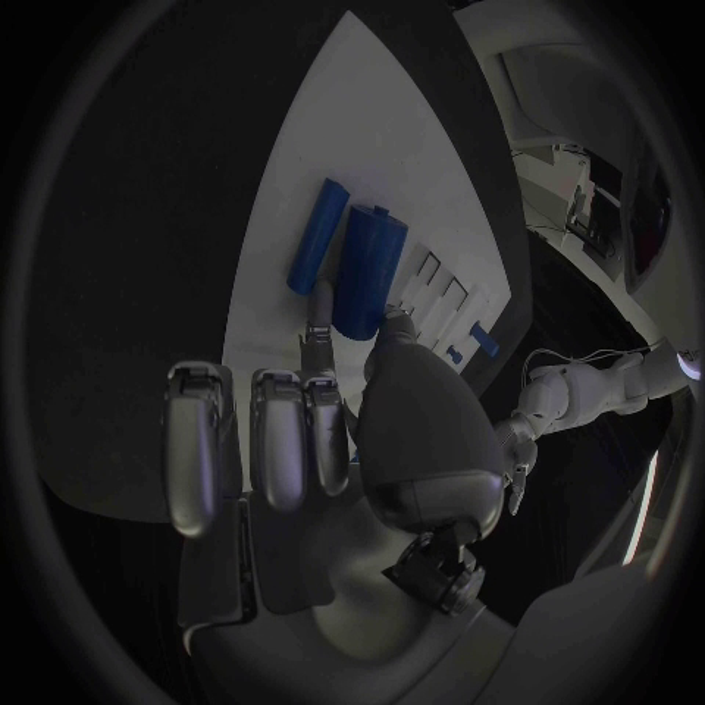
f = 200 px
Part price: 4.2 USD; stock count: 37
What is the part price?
The part price is 4.2 USD.
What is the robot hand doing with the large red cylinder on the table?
The large cylinder is blue, not red.
How far from the camera would you say the surface at 319,232 is? Use a full sentence.
Seen from the camera, the surface at 319,232 lies at a depth of 8.8 cm.
For my depth test, please say which of the surface at 256,269 and the surface at 406,218 is the farther object. Use a full sentence.
Given the surface at 256,269 and the surface at 406,218, the farther one from the lens is the surface at 406,218.
Would the surface at 454,259 be farther from the viewpoint than the thinner blue cylinder @ 316,237? Return a boolean.
true
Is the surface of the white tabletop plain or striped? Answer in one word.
Plain
Depth ordering question: the surface at 486,291 in front of the thicker blue cylinder @ 363,270 relative to the camera? Return a boolean.
false
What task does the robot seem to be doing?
The robot seems to be reaching for or grasping a cylinder on the table.
